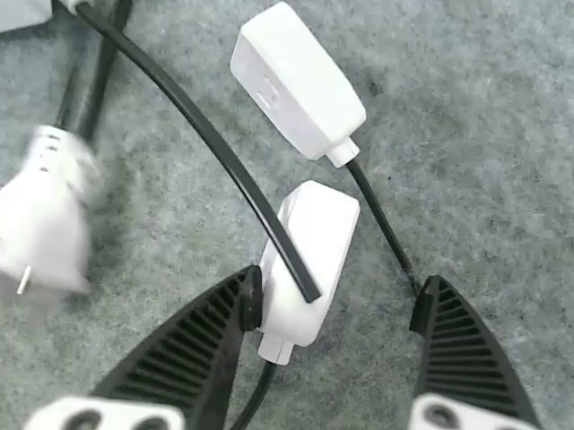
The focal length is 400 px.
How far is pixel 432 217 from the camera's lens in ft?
0.529

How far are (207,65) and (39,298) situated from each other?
10.0 cm

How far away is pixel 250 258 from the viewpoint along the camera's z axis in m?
0.145

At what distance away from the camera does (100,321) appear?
0.133 metres

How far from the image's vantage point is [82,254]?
0.435ft

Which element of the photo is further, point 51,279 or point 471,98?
point 471,98

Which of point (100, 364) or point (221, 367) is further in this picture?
point (100, 364)

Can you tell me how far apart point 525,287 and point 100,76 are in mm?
181

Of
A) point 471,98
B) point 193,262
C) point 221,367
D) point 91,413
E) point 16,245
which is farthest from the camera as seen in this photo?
point 471,98

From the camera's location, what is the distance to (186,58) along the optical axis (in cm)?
15.3

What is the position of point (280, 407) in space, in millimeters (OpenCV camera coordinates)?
(-5, 66, 139)

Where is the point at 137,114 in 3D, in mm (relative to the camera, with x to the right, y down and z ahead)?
(-56, -37, 146)

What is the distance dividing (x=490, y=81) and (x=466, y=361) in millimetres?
135

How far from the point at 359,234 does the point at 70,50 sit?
0.407ft

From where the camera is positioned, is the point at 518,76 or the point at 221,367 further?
the point at 518,76

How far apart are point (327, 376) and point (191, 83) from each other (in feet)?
0.387

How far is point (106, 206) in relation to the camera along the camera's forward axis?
0.139 meters

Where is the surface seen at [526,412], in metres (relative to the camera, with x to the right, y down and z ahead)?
(0.042, 0.036, 0.074)

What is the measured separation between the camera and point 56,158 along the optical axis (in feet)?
0.419

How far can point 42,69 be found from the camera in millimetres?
142

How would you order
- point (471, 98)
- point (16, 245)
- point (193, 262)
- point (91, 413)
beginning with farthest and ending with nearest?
point (471, 98) > point (193, 262) > point (16, 245) > point (91, 413)

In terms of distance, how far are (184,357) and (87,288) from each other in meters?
0.062

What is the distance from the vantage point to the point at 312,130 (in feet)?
0.438
